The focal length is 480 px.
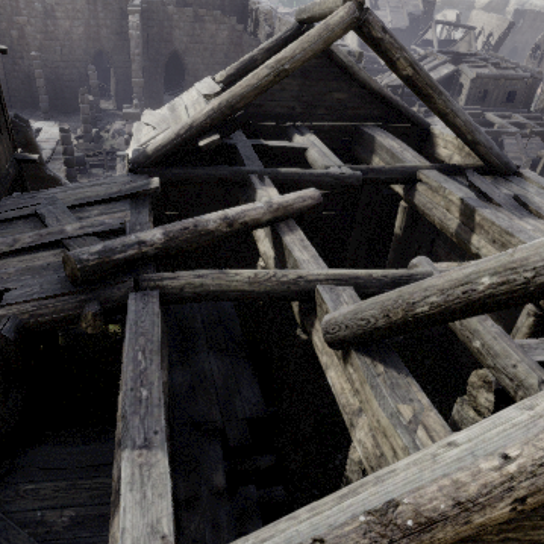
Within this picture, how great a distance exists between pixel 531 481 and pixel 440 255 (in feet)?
46.5

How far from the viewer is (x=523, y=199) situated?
10458 mm

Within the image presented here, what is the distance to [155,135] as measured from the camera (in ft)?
39.3

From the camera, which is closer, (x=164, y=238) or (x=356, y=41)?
(x=164, y=238)

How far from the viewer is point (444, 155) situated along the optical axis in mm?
15253

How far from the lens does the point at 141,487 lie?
3541mm

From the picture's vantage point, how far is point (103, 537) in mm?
6094

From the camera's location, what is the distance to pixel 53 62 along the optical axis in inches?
1422

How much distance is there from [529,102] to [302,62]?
138ft

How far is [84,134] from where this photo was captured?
96.3 feet

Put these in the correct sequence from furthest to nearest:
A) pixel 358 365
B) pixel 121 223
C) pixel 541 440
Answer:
pixel 121 223, pixel 358 365, pixel 541 440

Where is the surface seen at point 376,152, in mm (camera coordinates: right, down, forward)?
(2754, -3101, 14064)

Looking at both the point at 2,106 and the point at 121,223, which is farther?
the point at 2,106

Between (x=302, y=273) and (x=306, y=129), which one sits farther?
(x=306, y=129)

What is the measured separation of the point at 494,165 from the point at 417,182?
1.76 metres

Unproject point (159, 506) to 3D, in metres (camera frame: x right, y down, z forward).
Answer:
(-0.86, 1.79, 3.40)

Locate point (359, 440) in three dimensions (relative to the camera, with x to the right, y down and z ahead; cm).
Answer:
(90, 176, 489)

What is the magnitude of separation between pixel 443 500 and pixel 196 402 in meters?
6.91

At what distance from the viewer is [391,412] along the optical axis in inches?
180

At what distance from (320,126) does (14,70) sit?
3002 cm

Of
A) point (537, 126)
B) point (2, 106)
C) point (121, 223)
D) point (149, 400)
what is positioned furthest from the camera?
point (537, 126)

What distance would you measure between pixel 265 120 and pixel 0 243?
31.4ft

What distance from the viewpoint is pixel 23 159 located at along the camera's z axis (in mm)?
14232
